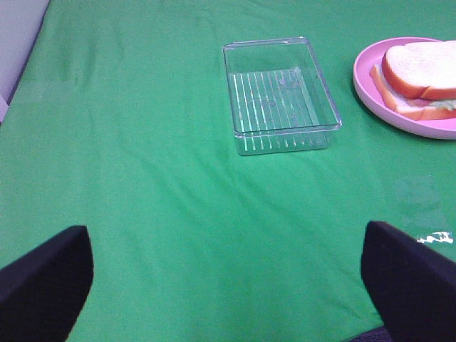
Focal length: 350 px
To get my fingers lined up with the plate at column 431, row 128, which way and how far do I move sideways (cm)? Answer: Roughly 26.2 cm right for the plate at column 431, row 128.
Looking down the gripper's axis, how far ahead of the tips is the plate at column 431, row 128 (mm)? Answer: I'd say 323 mm.
